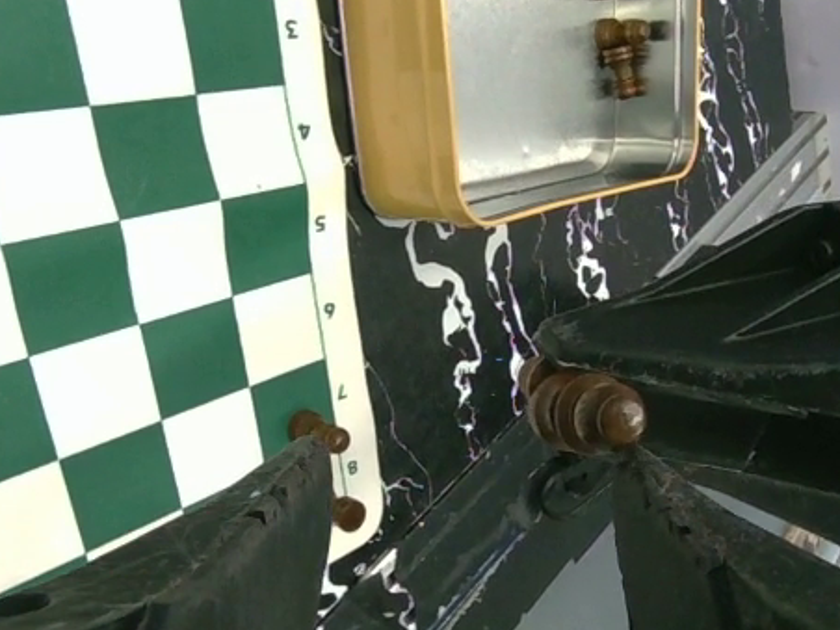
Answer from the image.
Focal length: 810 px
my fingertips and the tray at <498, 136>, less than 0.6 meters apart? (Y/N)
Y
What forward advance puts the fingertips level with the board at <34, 324> (metres)?
0.09
Tell me which way, left or right, the TCP should go for the board at <34, 324>.
left
